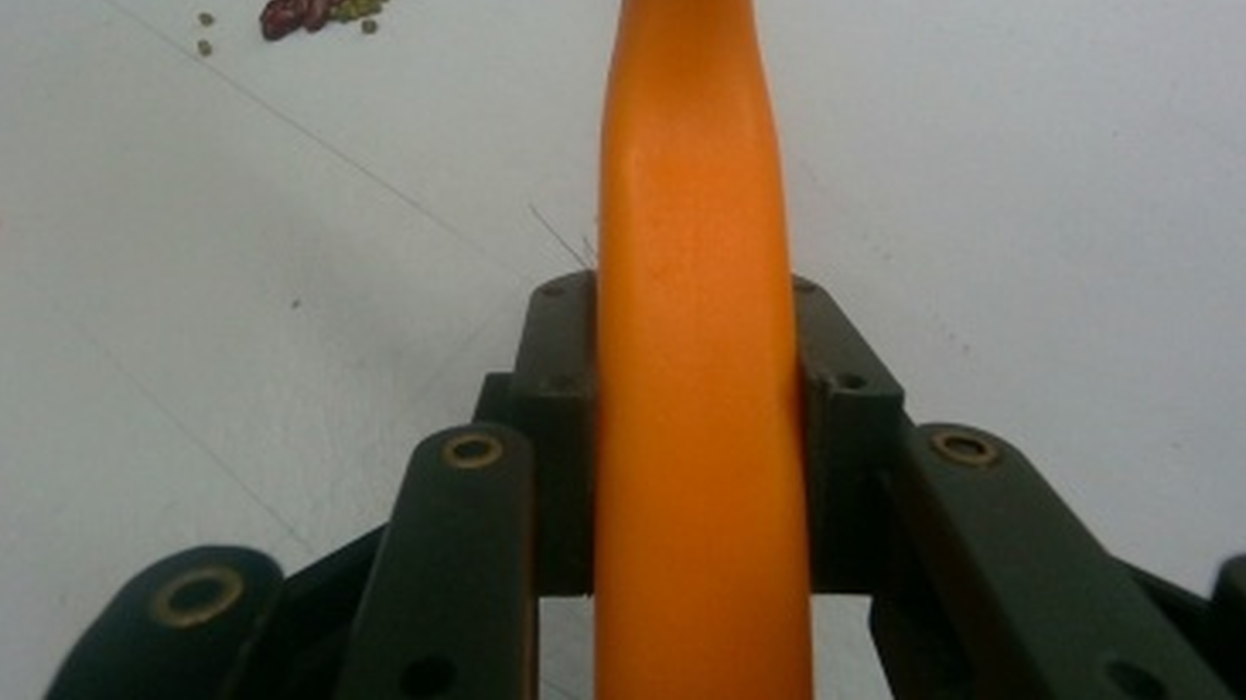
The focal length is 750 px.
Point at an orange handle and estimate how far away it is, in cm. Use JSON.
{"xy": [701, 575], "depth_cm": 7.3}
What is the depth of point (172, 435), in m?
0.201
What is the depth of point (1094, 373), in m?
0.203
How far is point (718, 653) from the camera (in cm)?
7.0
